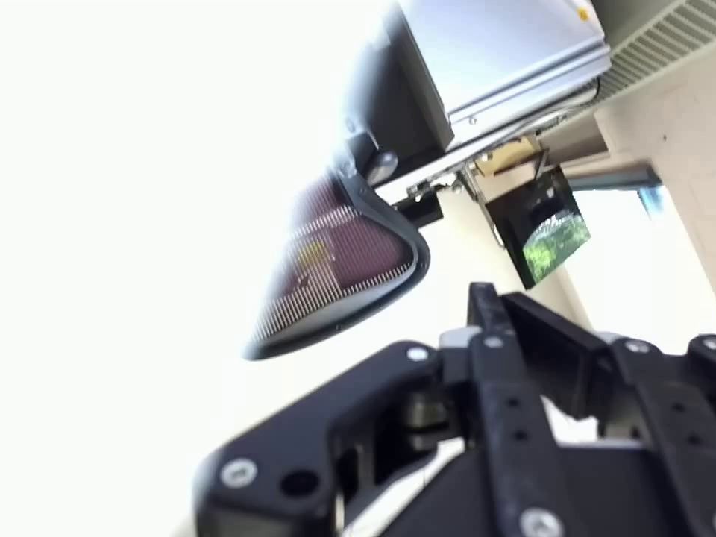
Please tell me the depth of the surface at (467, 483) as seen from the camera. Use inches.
3.3 in

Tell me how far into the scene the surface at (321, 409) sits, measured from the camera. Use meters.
0.102 m

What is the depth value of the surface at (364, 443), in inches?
4.4 in

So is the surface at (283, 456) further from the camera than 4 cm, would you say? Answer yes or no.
Yes

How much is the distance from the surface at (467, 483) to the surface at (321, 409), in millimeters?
31 mm

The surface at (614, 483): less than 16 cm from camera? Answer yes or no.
Yes

